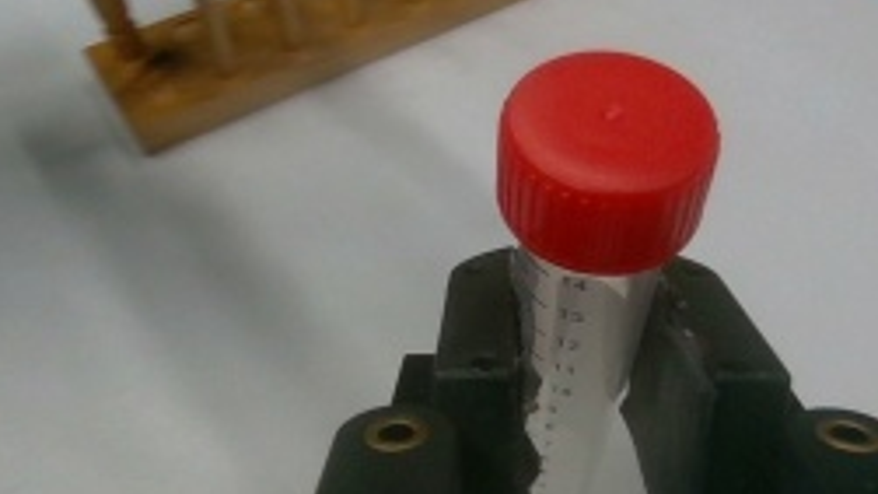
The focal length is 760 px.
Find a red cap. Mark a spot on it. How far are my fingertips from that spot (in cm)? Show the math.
Where the fingertips would meet: pixel (562, 334), depth ≈ 11.2 cm
Red cap: pixel (610, 134), depth ≈ 6.5 cm
Ahead = object depth - fingertip depth = 6.5 - 11.2 = -4.7 cm
Right of the fingertips ≈ 0.0 cm
Down from the fingertips ≈ -2.0 cm
Total distance = √(ahead² + right² + down²) = √((-4.7)² + 0.0² + (-2.0)²) = 5.1 cm
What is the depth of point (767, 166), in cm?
30.0
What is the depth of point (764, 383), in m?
0.075
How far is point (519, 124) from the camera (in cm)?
6.6
